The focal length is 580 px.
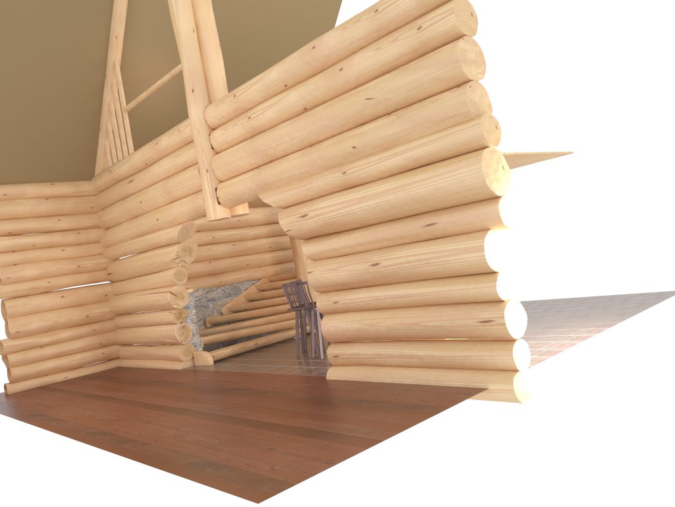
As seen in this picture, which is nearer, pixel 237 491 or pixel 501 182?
pixel 237 491

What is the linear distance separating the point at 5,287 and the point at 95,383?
303 cm

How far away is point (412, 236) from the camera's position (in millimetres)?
6863

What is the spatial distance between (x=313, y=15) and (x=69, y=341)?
9.95 m

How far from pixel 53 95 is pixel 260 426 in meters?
9.35

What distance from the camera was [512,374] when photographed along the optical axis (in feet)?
19.6

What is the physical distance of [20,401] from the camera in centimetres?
1092

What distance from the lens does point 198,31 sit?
10.0 metres

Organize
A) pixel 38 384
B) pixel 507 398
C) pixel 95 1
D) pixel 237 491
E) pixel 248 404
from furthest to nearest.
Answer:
pixel 38 384
pixel 95 1
pixel 248 404
pixel 507 398
pixel 237 491

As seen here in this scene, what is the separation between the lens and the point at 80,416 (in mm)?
8461

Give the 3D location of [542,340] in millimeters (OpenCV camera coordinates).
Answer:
(2838, 1202, 8106)

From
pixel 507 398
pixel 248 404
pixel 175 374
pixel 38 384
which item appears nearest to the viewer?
pixel 507 398

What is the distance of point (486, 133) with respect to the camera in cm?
596

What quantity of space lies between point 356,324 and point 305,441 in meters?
2.39

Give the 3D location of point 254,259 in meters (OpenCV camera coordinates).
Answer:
(-2.03, 0.15, 14.23)

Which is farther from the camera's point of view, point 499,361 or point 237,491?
point 499,361

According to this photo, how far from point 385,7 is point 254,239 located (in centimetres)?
857

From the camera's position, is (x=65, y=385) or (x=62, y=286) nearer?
(x=65, y=385)

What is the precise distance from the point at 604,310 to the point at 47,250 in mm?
11331

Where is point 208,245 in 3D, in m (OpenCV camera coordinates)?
(-2.99, -0.18, 13.54)

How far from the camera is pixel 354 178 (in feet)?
24.1

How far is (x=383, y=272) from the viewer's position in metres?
7.10

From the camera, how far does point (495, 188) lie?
19.6 ft
